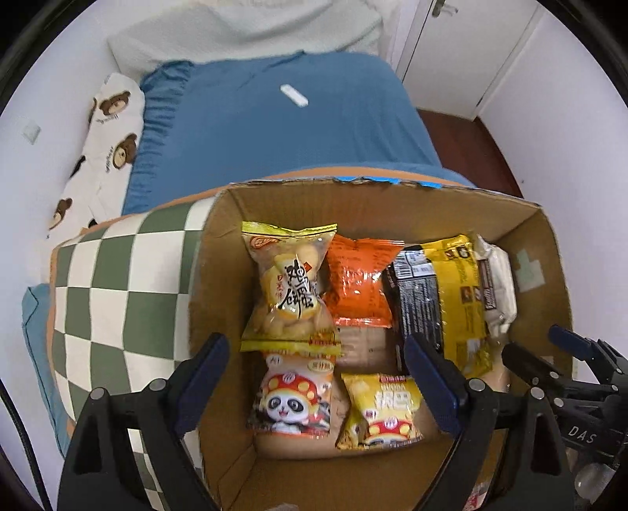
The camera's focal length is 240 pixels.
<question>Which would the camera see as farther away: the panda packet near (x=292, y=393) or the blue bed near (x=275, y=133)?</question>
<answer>blue bed</answer>
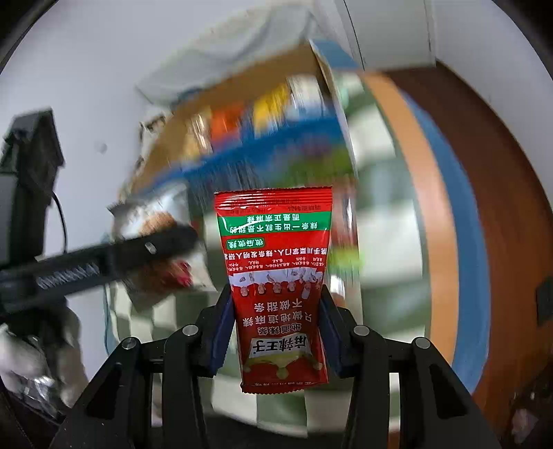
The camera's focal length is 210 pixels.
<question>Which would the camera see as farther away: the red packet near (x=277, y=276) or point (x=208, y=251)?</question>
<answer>point (x=208, y=251)</answer>
